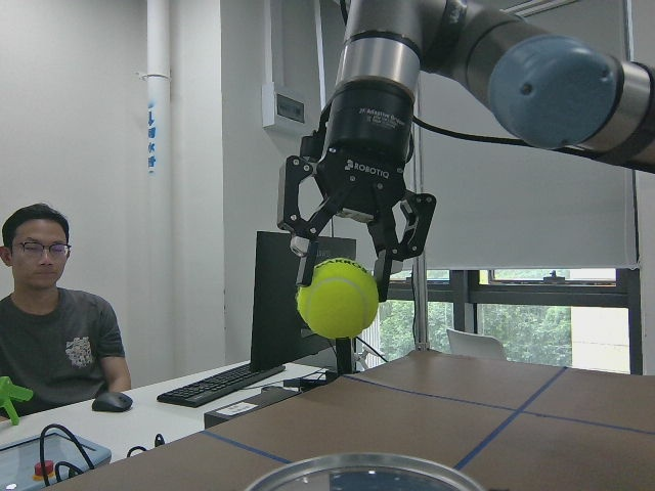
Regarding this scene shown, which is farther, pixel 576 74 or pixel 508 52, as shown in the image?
pixel 508 52

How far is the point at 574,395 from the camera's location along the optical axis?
0.940 m

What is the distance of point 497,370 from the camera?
114.1 centimetres

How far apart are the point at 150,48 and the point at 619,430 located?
2.698 meters

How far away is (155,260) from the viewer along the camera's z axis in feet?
8.496

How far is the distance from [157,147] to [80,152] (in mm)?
400

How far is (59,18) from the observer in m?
2.468

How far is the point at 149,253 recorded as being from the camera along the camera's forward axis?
260.8cm

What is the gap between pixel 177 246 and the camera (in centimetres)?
265.0

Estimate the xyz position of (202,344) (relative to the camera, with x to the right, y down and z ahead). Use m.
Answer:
(-0.668, 0.516, 2.533)

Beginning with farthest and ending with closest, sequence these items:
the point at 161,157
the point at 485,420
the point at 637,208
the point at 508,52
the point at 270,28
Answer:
the point at 270,28, the point at 161,157, the point at 637,208, the point at 485,420, the point at 508,52

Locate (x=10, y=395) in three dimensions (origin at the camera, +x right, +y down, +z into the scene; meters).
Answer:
(-0.761, 0.356, 1.135)

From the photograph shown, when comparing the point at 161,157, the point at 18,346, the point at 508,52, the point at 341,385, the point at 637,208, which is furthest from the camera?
the point at 161,157

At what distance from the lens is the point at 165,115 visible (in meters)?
2.584

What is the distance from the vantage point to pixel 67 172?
2.475 meters

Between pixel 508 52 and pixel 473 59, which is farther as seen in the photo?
pixel 473 59

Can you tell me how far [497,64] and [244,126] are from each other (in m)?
2.356

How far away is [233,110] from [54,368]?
157.7cm

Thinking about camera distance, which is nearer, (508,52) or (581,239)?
(508,52)

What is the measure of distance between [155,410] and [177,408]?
5.5cm

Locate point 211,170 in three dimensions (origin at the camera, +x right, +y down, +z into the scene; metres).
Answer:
(-0.615, -0.409, 2.515)

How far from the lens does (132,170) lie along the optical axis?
108.25 inches

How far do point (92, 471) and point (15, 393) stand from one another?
0.672 metres
